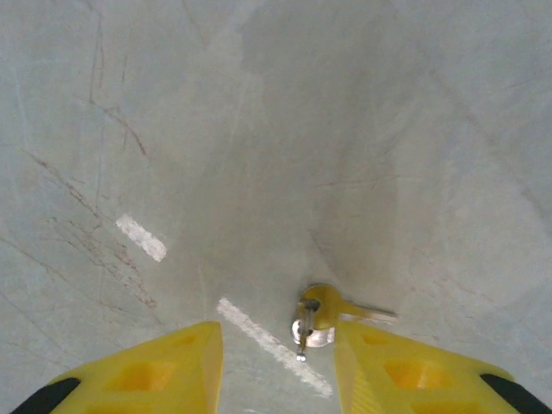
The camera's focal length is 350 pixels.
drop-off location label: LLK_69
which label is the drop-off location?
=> The drop-off location label is LLK_69.
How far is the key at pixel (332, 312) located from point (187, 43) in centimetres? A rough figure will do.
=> 8 cm
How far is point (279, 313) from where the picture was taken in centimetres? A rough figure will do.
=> 11 cm
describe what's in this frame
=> A wrist-camera view of two yellow gripper fingers over a scuffed grey surface with white marks, with a small bunch of metal keys near the fingertips.
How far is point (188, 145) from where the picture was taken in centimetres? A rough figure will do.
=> 9 cm
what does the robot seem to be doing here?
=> Picking up or placing small metal items
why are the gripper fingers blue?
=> They're yellow, not blue.
